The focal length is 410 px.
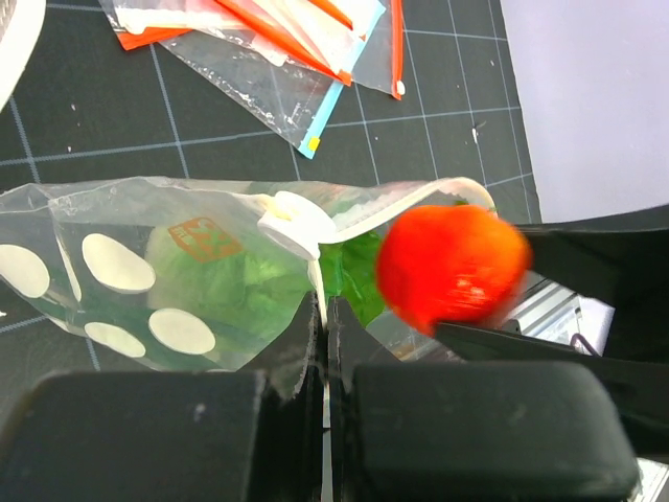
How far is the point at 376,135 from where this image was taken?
47.4 cm

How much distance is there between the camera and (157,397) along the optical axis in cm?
3.3

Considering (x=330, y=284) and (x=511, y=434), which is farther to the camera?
(x=330, y=284)

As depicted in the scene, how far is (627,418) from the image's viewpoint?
0.137 m

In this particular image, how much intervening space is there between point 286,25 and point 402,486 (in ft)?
1.421

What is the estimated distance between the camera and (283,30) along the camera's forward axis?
1.275ft

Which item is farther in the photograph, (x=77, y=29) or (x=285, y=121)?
(x=285, y=121)

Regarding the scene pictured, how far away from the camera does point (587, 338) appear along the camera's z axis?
2.436ft

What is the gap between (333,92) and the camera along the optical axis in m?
0.435

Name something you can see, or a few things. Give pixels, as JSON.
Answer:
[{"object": "zipper", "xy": [397, 204]}]

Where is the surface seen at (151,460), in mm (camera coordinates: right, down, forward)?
(-13, 15, 30)

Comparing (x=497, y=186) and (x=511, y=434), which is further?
(x=497, y=186)

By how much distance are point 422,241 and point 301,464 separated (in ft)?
0.480

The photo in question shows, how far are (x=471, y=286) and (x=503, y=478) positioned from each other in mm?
159

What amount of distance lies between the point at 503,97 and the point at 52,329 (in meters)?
0.649

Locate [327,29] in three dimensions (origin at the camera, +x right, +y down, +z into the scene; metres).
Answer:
(-0.008, -0.228, 0.416)

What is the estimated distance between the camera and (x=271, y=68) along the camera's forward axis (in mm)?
393

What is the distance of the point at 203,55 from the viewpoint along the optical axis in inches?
13.99
